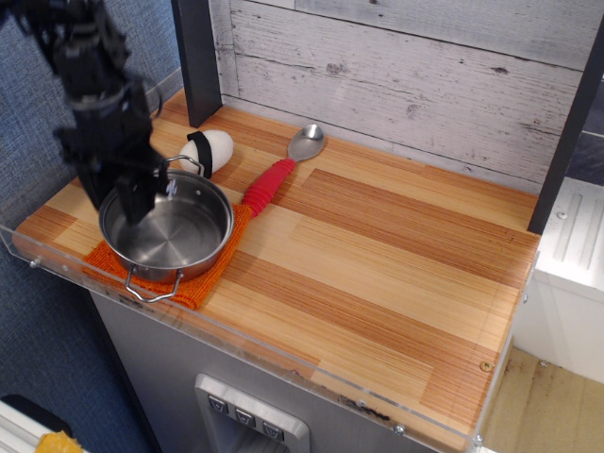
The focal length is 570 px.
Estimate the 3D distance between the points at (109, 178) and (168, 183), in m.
0.067
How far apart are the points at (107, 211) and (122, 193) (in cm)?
4.5
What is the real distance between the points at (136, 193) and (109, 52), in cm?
10.5
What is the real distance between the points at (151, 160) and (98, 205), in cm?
7.8
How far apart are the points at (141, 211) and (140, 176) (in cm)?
4.0
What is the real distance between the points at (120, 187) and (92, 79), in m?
0.083
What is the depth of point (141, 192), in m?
0.427
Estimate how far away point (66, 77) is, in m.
0.369
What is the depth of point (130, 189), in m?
0.417
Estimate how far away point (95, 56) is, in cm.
36.0
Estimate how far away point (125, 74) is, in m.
0.408
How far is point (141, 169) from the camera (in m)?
0.419
